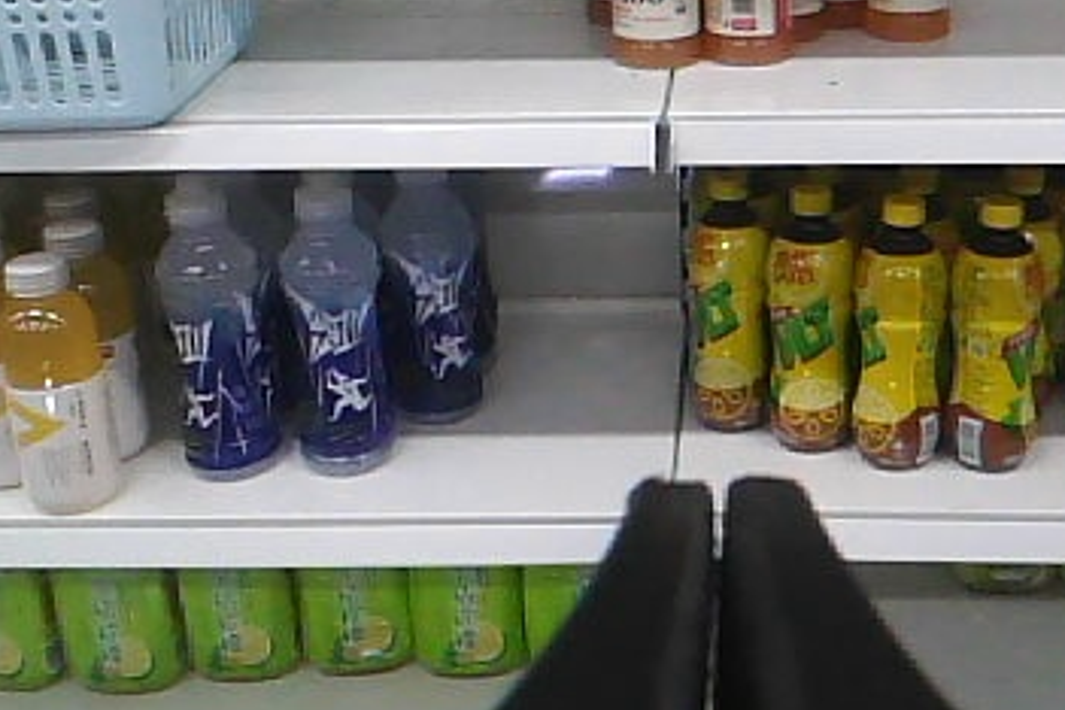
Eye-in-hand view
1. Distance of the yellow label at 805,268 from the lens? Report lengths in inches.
It's about 42.7 inches away.
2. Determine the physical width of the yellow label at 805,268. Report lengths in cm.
Close to 5.6 centimetres.
